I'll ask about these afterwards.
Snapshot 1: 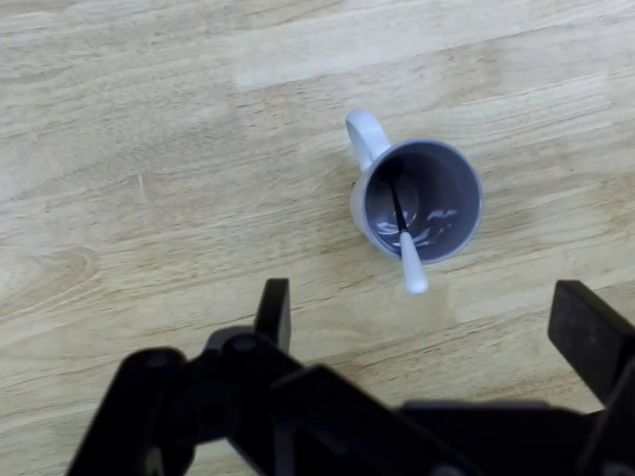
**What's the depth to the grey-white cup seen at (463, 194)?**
Roughly 344 mm from the viewpoint.

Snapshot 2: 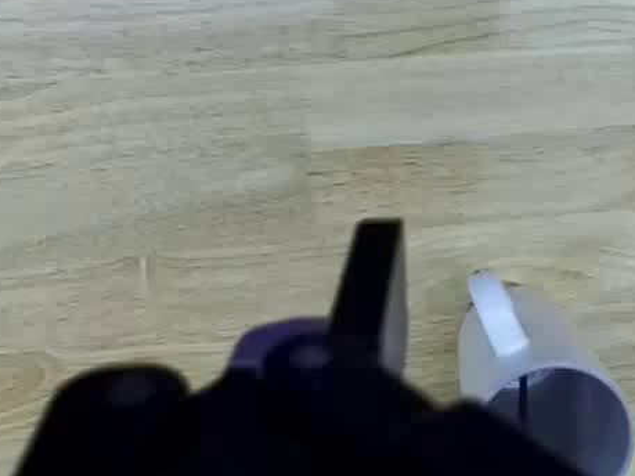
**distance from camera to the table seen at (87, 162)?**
It's roughly 591 mm from the lens.

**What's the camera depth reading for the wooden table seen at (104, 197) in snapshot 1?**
About 435 mm from the camera.

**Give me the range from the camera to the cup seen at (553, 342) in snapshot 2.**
Roughly 512 mm.

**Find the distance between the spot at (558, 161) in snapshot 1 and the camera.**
Estimated at 456 mm.

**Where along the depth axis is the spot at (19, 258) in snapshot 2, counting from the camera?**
About 610 mm from the camera.

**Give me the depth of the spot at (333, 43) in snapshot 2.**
565 mm or so.

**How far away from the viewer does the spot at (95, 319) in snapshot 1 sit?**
It's roughly 441 mm from the lens.

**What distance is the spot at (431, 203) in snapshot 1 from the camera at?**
About 401 mm.

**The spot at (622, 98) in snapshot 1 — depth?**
455 mm from the camera.

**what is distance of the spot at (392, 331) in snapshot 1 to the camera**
Depth: 458 mm.

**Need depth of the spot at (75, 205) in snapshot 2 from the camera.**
Somewhere near 600 mm.

